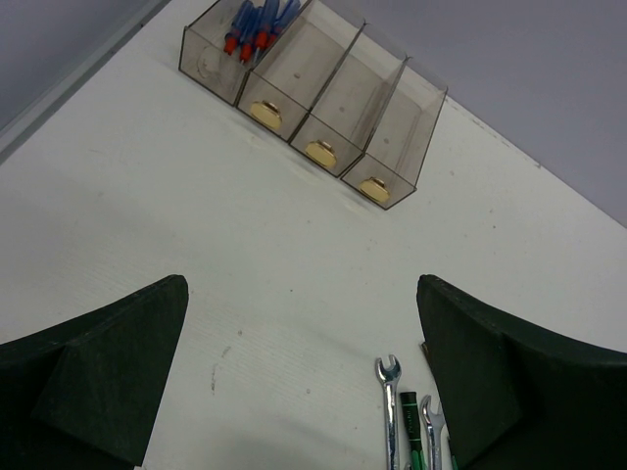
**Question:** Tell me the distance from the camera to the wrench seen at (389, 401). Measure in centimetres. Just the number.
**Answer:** 41.8

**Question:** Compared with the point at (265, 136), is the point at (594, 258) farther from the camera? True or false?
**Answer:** true

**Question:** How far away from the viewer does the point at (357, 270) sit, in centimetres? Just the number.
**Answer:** 46.3

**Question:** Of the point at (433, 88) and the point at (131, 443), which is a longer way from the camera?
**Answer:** point at (433, 88)

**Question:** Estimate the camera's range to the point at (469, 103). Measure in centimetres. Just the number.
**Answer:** 67.1

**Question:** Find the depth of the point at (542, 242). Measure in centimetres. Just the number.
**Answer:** 63.9

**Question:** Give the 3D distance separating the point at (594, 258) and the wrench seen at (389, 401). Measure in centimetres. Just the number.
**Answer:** 52.5

